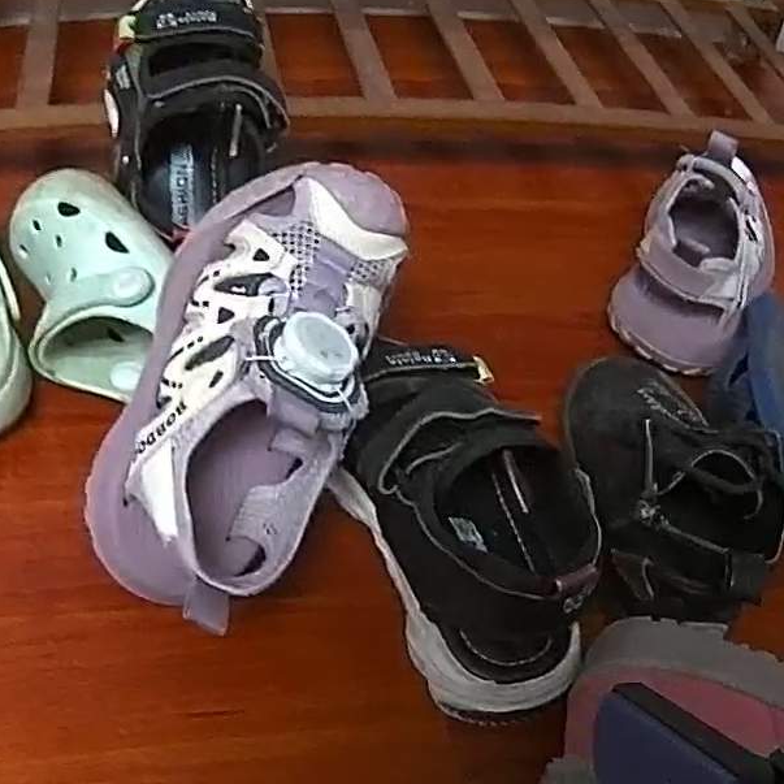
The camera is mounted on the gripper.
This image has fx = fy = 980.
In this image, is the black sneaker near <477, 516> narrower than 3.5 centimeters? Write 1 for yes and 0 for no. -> 0
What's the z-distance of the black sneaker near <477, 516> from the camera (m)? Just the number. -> 0.373
